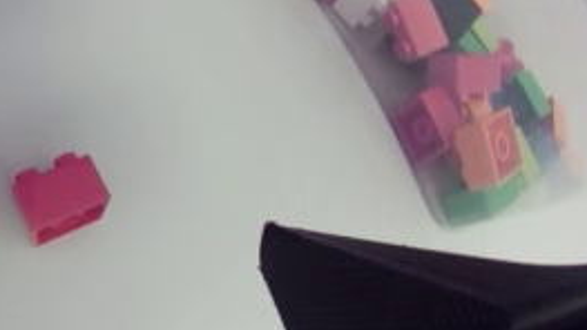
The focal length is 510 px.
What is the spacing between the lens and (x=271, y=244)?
0.108 m

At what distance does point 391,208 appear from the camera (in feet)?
0.873

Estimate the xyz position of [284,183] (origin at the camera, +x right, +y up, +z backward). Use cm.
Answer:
(-0.4, -0.9, -24.3)

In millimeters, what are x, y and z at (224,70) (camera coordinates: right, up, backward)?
(-34, 47, -250)

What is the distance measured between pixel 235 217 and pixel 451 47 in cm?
12.5

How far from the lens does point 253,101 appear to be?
0.824 ft

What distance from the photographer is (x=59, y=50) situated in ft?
0.704

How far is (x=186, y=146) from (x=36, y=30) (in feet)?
0.301

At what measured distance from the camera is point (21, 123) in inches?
7.68

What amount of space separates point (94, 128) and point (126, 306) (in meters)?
0.080

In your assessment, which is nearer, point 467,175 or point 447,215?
point 467,175

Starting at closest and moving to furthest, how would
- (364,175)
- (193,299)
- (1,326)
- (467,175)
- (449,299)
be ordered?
(449,299)
(1,326)
(193,299)
(467,175)
(364,175)

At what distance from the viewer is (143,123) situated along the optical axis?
22.1 centimetres

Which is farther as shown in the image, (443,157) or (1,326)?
(443,157)

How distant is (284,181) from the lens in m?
0.243

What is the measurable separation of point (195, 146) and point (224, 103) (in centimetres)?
2.8

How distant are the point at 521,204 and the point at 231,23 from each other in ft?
0.572

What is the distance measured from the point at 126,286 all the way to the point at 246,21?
0.502 feet

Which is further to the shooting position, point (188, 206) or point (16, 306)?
point (188, 206)

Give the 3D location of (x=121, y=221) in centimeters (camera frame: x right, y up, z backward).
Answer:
(-7.0, -2.5, -20.2)

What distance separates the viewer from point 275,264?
106 mm

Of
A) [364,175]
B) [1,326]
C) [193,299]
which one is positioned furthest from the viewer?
[364,175]

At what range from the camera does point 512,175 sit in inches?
8.66
